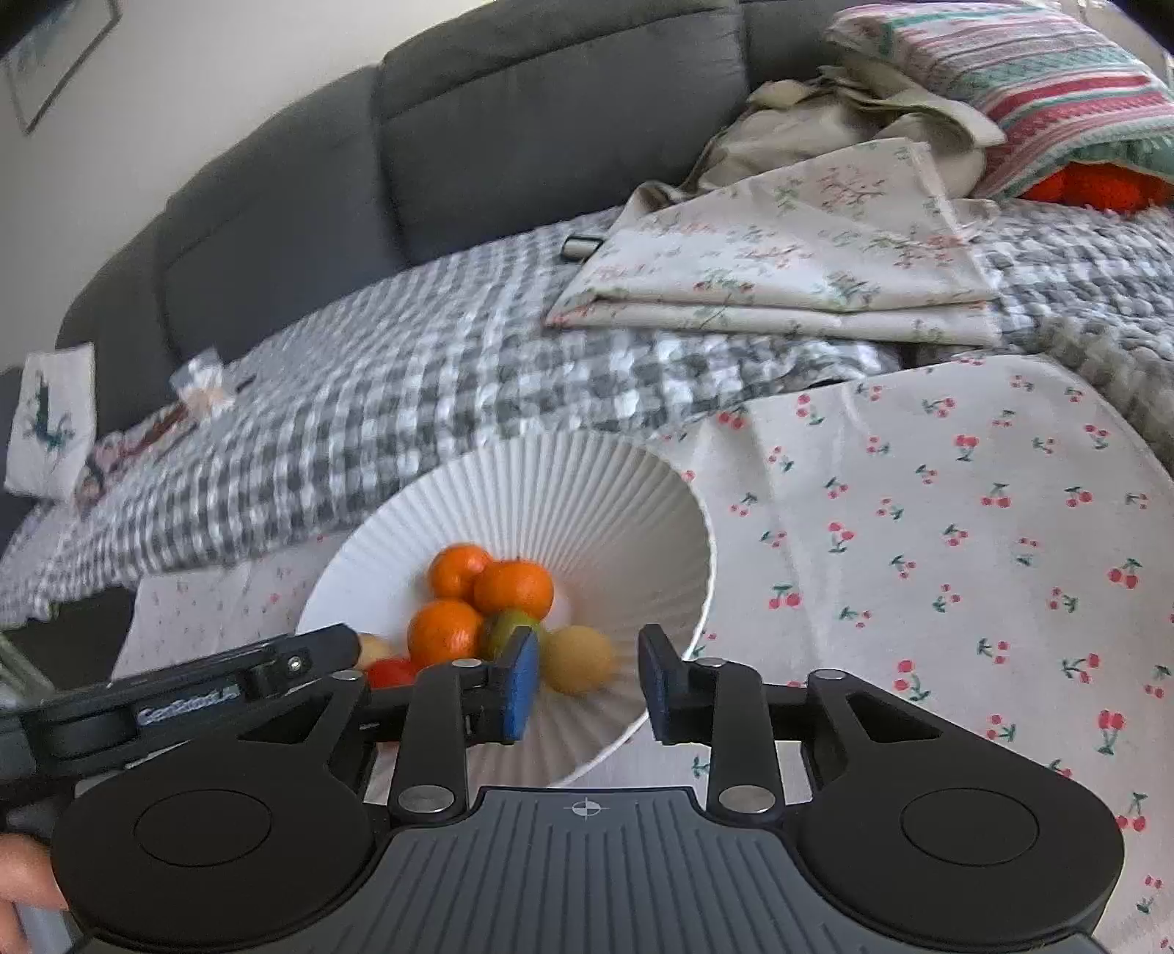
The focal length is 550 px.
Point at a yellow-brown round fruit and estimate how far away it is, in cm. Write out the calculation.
Location: (577, 654)
Edge pixels: (577, 625), (580, 693)
Span in the image = sqrt((580 - 577)^2 + (693 - 625)^2) = 68 px
Real span: about 2.7 cm
Depth = focal length * real span / span in the image = 550 * 2.7 / 68 = 21.8 cm
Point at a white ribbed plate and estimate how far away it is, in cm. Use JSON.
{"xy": [621, 534], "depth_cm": 25.5}
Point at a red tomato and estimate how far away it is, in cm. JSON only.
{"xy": [397, 671], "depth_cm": 20.1}
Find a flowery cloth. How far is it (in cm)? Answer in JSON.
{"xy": [960, 534], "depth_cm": 20.4}
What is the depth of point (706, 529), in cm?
21.2
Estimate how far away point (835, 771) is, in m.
0.064
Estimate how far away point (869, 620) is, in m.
0.200
